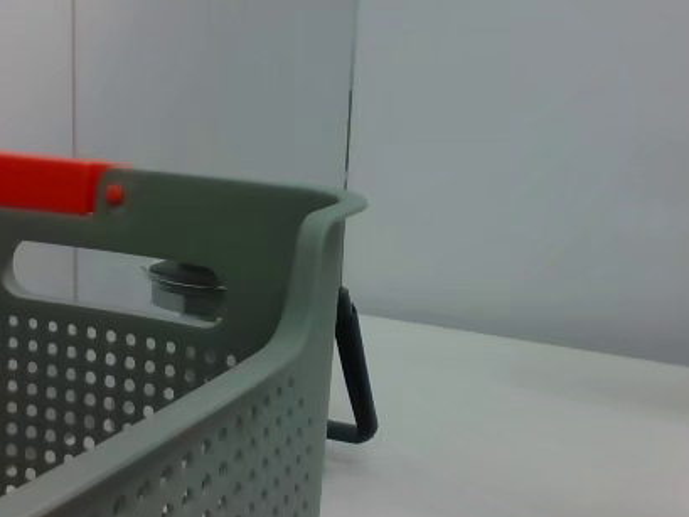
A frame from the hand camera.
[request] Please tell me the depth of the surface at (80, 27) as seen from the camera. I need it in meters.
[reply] ~0.60 m
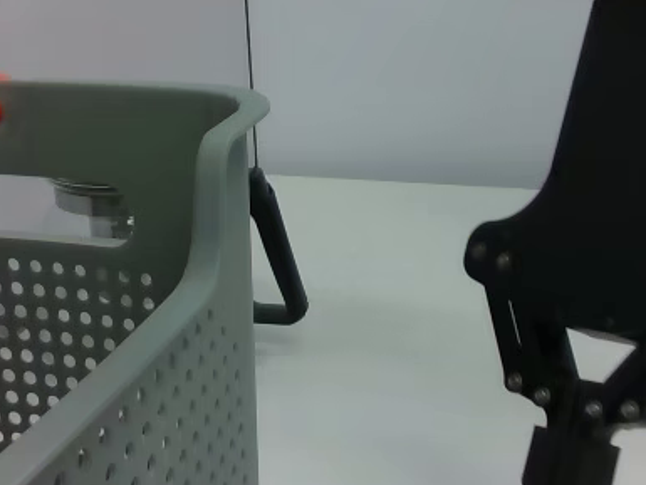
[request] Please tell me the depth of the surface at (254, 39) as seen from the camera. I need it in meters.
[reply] ~0.92 m
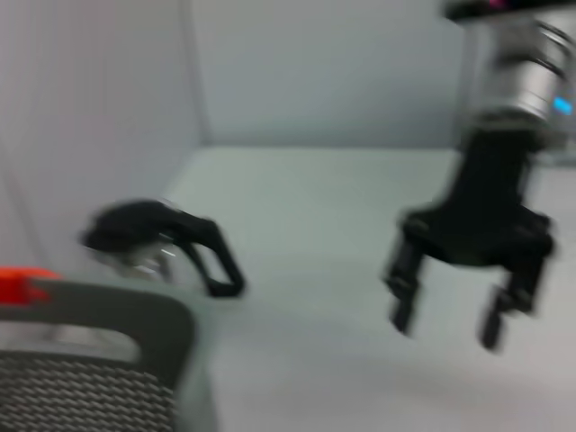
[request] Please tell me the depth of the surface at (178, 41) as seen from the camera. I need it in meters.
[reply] ~0.74 m
